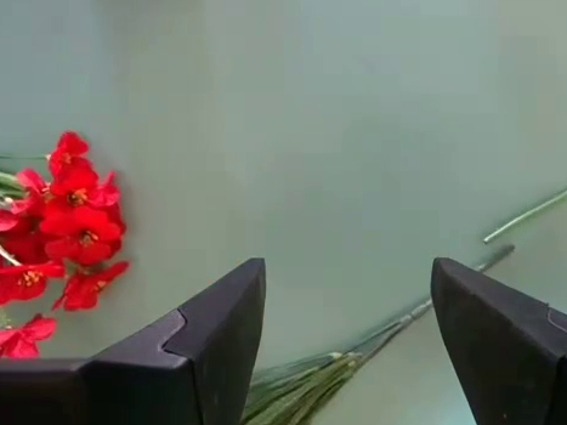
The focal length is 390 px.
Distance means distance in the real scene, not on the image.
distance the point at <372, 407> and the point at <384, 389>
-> 1.4 cm.
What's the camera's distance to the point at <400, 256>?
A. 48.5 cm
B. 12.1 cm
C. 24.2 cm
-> C
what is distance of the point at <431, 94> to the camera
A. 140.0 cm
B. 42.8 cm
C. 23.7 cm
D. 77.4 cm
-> C
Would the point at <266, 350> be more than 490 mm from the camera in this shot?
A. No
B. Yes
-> A
